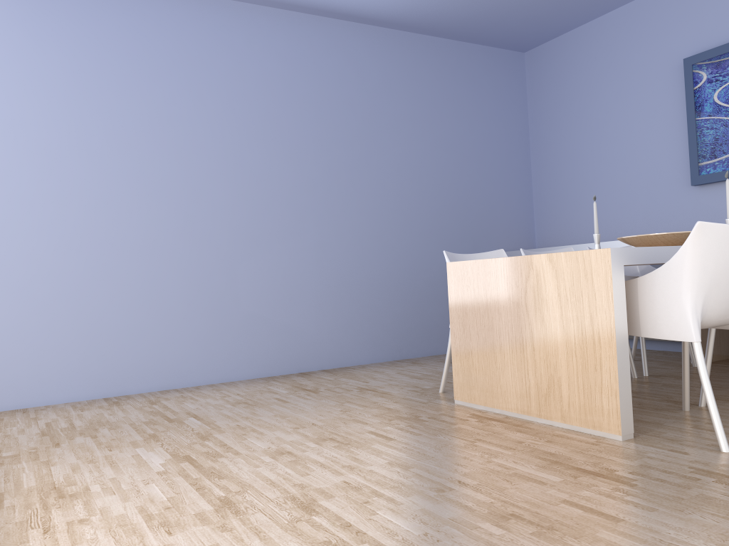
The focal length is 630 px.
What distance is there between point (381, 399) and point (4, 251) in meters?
2.38

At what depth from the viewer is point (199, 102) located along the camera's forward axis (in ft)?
14.3

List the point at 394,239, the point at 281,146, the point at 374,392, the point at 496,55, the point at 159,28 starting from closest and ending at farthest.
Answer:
the point at 374,392 → the point at 159,28 → the point at 281,146 → the point at 394,239 → the point at 496,55

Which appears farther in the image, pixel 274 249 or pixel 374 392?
pixel 274 249

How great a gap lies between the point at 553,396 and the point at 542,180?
11.5 ft

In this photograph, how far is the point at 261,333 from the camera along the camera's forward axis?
4.50 m

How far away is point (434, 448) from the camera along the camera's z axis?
2370 mm

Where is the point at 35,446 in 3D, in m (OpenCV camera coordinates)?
(-1.44, 0.76, 2.77)

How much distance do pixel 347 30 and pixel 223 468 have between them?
3764 millimetres

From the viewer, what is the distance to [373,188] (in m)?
5.01

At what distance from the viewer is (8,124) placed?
377cm

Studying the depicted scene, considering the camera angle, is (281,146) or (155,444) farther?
(281,146)

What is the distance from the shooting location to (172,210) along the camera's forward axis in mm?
4227

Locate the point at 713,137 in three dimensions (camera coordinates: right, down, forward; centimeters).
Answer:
(238, -92, 430)

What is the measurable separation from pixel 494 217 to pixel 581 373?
10.7 ft

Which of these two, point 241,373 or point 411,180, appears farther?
point 411,180

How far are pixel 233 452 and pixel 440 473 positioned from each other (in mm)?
867

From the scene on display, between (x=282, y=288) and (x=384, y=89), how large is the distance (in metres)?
1.84

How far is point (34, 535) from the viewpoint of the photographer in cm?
172

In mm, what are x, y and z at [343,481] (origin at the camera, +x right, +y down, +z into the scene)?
(-68, 675, 2038)

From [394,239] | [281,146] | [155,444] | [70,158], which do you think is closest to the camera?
[155,444]

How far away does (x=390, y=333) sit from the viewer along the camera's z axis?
5034 mm

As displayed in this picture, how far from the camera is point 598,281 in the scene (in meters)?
2.40
